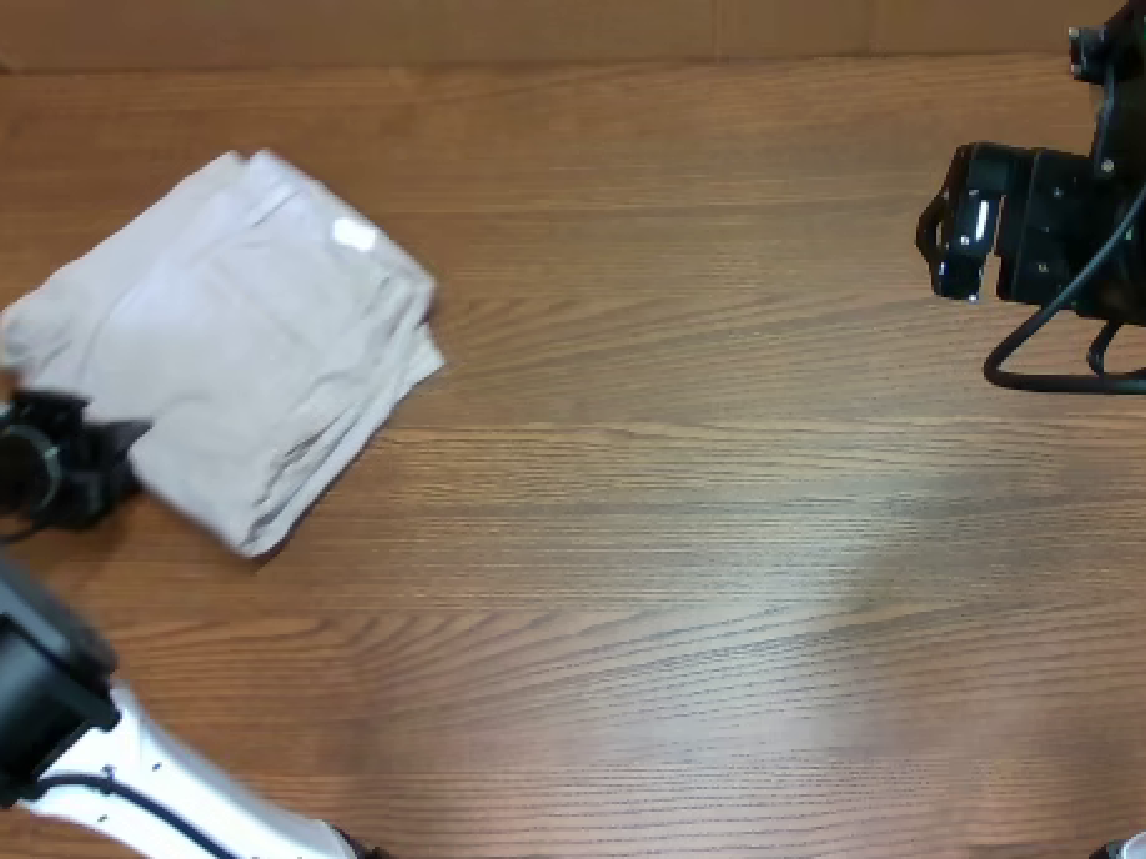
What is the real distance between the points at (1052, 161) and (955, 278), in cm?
6.4
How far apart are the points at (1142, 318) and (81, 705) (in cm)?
52.3
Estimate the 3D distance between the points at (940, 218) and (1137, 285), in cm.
12.1
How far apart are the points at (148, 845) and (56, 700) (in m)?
0.10
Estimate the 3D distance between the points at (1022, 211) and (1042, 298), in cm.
3.9
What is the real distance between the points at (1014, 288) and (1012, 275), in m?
0.006
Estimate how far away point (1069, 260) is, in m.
0.49
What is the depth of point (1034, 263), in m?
0.49
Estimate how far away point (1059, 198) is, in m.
0.49
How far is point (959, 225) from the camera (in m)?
0.50
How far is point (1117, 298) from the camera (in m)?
0.48
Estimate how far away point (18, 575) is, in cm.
54.4
